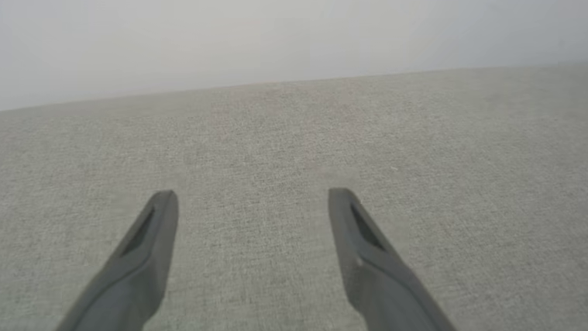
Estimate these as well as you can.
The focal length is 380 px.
Depth reading at the surface at (448, 292)? Use mm. Roughly is fine. Reply in plain English. -> The estimated depth of the surface at (448, 292) from the camera is 190 mm.
What's the additional depth of the surface at (361, 20) compared with the surface at (404, 125)? Use mm. Roughly is fine. Reply in plain English. -> The surface at (361, 20) is more remote from the camera than the surface at (404, 125) by 241 mm.
Determine the additional camera distance of the surface at (278, 69) over the surface at (102, 146). Use mm. Roughly is fine. Reply in plain English. -> In this image, the surface at (278, 69) is behind the surface at (102, 146) by roughly 268 mm.
How much distance separates the camera from the surface at (293, 302)? Use mm. Roughly is fine. Reply in plain English. -> The camera depth at the surface at (293, 302) is 184 mm.
How far is the surface at (261, 280) from where the picture was taken? Use mm. Roughly is fine. Reply in plain English. -> The surface at (261, 280) appears at a camera distance of 194 mm.
